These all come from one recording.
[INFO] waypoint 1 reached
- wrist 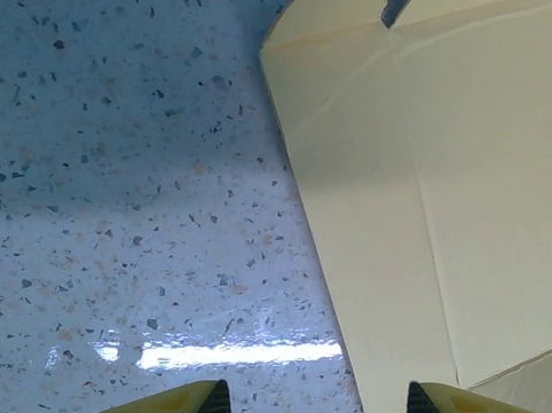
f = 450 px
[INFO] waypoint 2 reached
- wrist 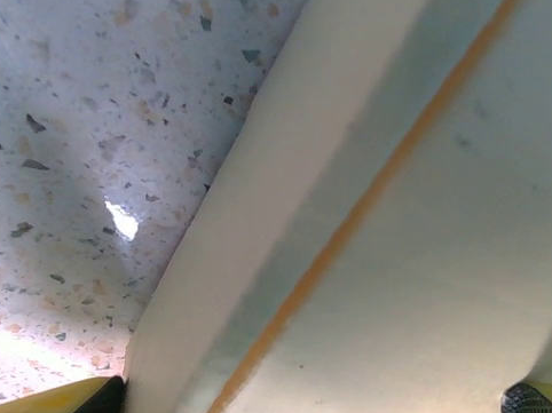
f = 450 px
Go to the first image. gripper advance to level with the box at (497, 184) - 3 inches
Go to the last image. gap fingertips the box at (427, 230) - 2 inches
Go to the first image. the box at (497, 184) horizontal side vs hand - right
